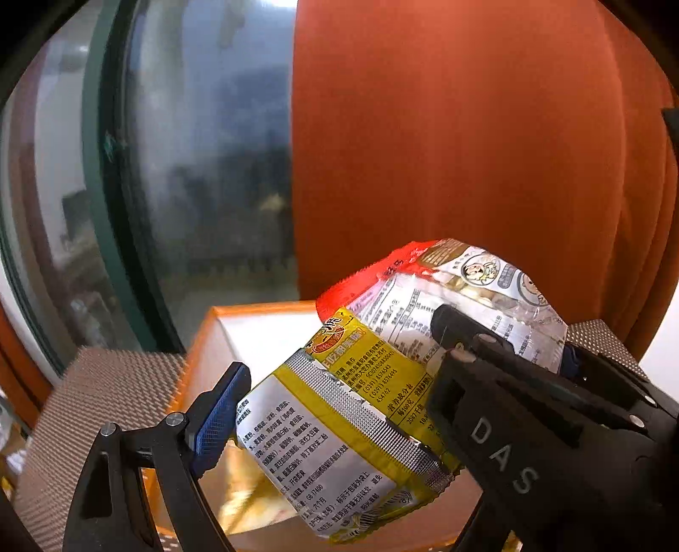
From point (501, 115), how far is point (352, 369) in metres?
0.294

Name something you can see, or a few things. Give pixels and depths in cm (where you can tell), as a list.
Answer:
- yellow snack packet (340, 425): 8.0 cm
- orange-rimmed white box (238, 336): 28.1 cm
- dark-framed window (191, 170)

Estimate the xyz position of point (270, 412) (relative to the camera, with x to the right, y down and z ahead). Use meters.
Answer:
(-0.025, 0.044, 0.084)

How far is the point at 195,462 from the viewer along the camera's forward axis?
0.183 ft

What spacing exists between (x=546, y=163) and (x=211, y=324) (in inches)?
17.33

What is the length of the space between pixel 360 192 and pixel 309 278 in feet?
0.362

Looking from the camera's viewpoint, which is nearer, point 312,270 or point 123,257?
point 312,270

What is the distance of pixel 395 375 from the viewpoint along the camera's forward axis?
0.093 meters

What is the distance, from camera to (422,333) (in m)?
0.106

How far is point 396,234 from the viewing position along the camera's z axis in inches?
10.47

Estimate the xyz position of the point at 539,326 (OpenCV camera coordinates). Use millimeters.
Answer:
(86, 15, 88)

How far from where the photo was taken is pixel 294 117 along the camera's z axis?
0.190 meters

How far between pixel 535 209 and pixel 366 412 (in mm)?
332

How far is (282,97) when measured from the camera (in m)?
0.323

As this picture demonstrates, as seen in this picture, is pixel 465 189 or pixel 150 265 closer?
pixel 465 189

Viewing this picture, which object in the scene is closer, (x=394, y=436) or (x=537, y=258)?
(x=394, y=436)

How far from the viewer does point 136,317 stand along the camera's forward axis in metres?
0.437

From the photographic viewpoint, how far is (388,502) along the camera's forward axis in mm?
63
